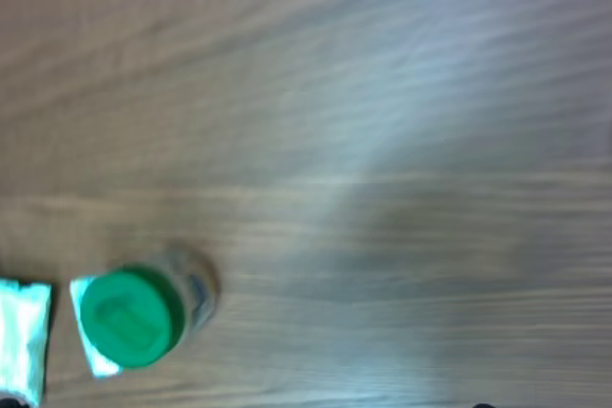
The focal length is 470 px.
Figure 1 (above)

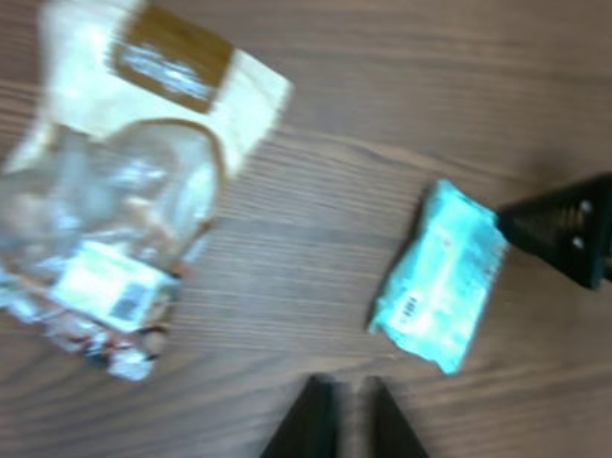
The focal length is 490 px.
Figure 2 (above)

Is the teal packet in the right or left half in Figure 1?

left

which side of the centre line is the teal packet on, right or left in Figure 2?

right

